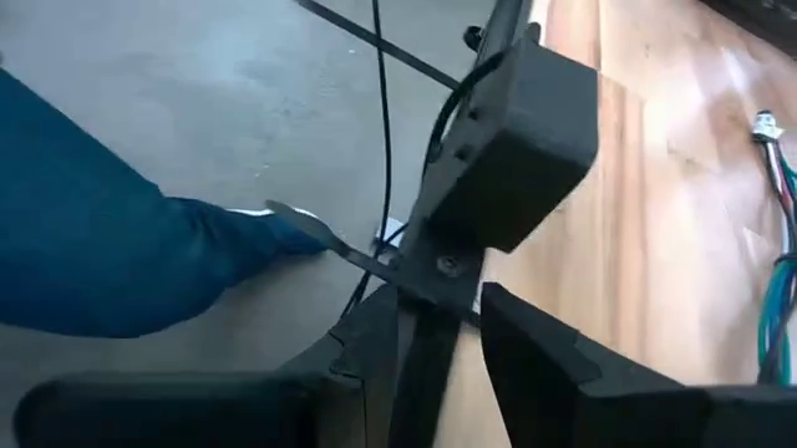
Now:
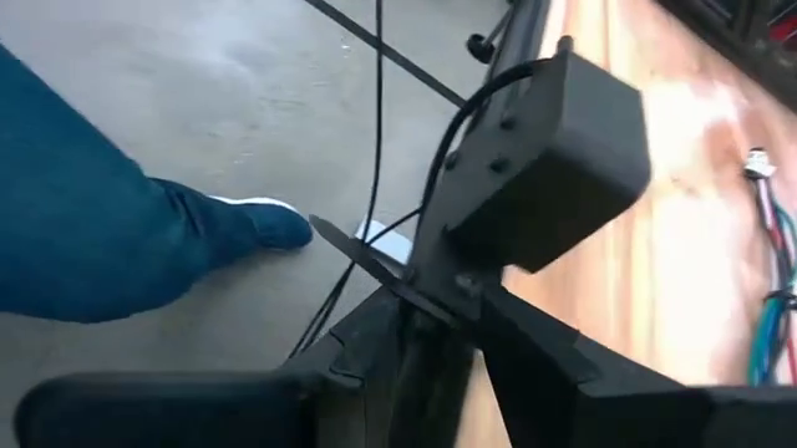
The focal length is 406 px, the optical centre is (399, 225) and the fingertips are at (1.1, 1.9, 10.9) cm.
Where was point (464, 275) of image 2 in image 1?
[444, 258]
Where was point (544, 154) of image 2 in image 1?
[497, 139]
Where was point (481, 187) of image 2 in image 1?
[452, 176]
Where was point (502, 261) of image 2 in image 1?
[479, 245]
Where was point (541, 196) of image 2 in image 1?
[502, 180]
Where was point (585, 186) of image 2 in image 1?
[540, 166]
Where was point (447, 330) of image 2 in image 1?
[432, 314]
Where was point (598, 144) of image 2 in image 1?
[548, 125]
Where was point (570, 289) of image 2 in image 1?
[555, 273]
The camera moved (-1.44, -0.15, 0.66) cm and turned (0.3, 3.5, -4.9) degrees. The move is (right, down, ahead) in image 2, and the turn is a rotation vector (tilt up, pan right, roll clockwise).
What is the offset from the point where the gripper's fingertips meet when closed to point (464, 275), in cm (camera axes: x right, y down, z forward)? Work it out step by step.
Match in image 1: (444, 258)
Lens distortion: small
Without the rotation = (444, 258) rotated by (-0.3, -3.5, 4.9) degrees = (416, 263)
Shift in x = 416 - 464 = -48 px
Pixels from centre = 416 - 399 = 17 px
Depth = (focal length * move right - pixels from centre * move ahead) / shift = (406 * (-1.44) - 17 * 0.66) / (-48) = (-584.64 - 11.22) / (-48) = -595.86 / (-48) = 12.4 cm
Right of the camera = (x - centre x) * depth / focal length = (464 - 399) * 12.4 / 406 = 2.0 cm
Down from the camera = (y - centre y) * depth / focal length = (275 - 225) * 12.4 / 406 = 1.5 cm
From the fingertips = (right, down, depth) - fingertips = (2.0, 1.5, 12.4) - (1.1, 1.9, 10.9) = (0.9, -0.4, 1.5) cm
Between the fingers? no
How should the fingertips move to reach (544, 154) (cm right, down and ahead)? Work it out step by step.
Match in image 1: (497, 139)
Lens distortion: small
Without the rotation = (497, 139) rotated by (-0.3, -3.5, 4.9) degrees = (478, 150)
Shift in x = 478 - 544 = -66 px
Pixels from centre = 478 - 399 = 79 px
Depth = (focal length * move right - pixels from centre * move ahead) / shift = (406 * (-1.44) - 79 * 0.66) / (-66) = (-584.64 - 52.14) / (-66) = -636.78 / (-66) = 9.6 cm
Right of the camera = (x - centre x) * depth / focal length = (544 - 399) * 9.6 / 406 = 3.4 cm
Down from the camera = (y - centre y) * depth / focal length = (154 - 225) * 9.6 / 406 = -1.7 cm
From the fingertips = (right, down, depth) - fingertips = (3.4, -1.7, 9.6) - (1.1, 1.9, 10.9) = (2.3, -3.6, -1.3) cm
Between the fingers? no
